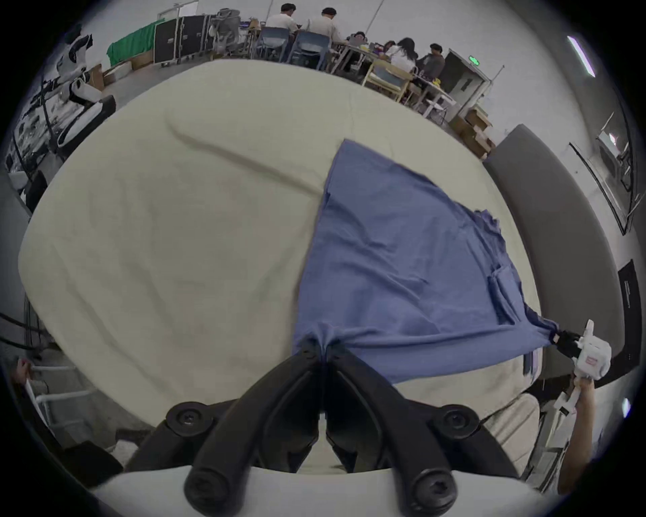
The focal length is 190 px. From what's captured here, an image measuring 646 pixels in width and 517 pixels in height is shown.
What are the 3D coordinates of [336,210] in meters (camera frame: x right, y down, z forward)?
(0.022, -0.080, 0.302)

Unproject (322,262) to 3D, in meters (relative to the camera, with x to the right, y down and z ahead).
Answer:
(-0.002, 0.004, 0.262)

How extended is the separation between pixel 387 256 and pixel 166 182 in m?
0.40

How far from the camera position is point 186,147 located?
27.8 cm

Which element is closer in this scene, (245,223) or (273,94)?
(245,223)

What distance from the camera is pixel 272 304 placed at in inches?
8.68

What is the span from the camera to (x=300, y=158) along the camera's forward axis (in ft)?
1.12

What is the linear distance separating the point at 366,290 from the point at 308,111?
1.705 feet

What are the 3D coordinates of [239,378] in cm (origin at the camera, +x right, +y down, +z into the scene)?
(-9.3, 13.3, 17.3)

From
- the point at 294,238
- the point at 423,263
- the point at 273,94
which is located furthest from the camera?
the point at 273,94

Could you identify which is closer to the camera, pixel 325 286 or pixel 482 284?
pixel 325 286

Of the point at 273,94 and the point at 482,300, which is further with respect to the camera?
the point at 273,94

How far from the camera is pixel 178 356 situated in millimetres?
158

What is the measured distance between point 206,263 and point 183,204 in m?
0.11

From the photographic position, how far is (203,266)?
0.693 ft

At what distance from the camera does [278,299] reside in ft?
0.74

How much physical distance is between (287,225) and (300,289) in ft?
0.31

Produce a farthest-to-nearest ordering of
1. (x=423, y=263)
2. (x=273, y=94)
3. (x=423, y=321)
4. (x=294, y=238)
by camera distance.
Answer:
(x=273, y=94)
(x=423, y=263)
(x=294, y=238)
(x=423, y=321)

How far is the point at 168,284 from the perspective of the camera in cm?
18.7

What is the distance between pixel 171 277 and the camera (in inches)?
7.54

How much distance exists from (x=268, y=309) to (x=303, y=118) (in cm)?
47.9

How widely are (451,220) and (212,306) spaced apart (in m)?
0.53

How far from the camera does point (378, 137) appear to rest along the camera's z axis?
1.608 feet
